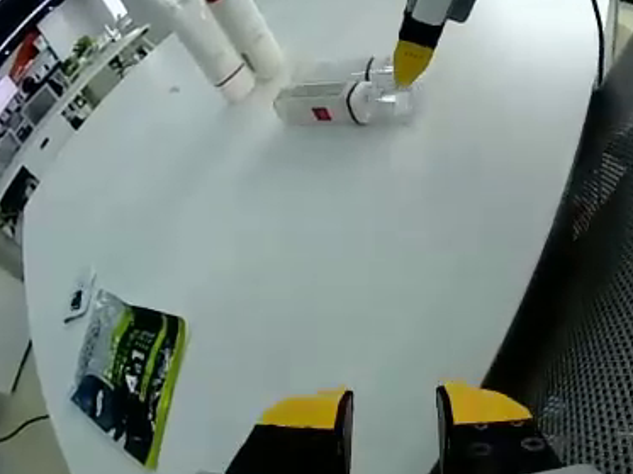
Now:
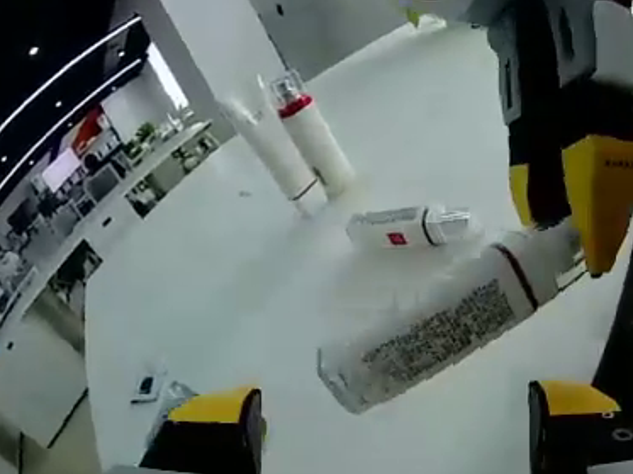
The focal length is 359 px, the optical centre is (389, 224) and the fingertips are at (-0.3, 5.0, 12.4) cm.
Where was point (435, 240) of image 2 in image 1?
[360, 120]
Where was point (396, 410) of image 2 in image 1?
[319, 298]
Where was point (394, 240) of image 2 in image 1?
[319, 115]
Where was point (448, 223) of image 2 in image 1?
[375, 103]
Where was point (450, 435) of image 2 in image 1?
[376, 327]
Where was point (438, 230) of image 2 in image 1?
[364, 110]
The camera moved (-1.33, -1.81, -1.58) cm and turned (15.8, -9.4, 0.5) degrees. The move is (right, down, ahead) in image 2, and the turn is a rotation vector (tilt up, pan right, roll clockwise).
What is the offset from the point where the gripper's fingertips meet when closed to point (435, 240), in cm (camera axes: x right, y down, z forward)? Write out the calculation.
In image 1: (360, 120)
Lens distortion: too large to triangulate
Depth ~ 29.9 cm
Right of the camera = (x - centre x) * depth / focal length = (435 - 389) * 29.9 / 359 = 3.8 cm
Down from the camera = (y - centre y) * depth / focal length = (240 - 224) * 29.9 / 359 = 1.3 cm
Offset = (right, down, depth) - fingertips = (3.8, 1.3, 29.9) - (-0.3, 5.0, 12.4) = (4.1, -3.7, 17.5) cm
Between the fingers? no
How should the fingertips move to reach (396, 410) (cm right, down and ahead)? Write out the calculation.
In image 1: (319, 298)
Lens distortion: too large to triangulate
Depth ~ 20.5 cm
Right of the camera ~ 0.5 cm
Down from the camera ~ 11.7 cm
Offset = (right, down, depth) - fingertips = (0.5, 11.7, 20.5) - (-0.3, 5.0, 12.4) = (0.8, 6.7, 8.1) cm
Between the fingers? no
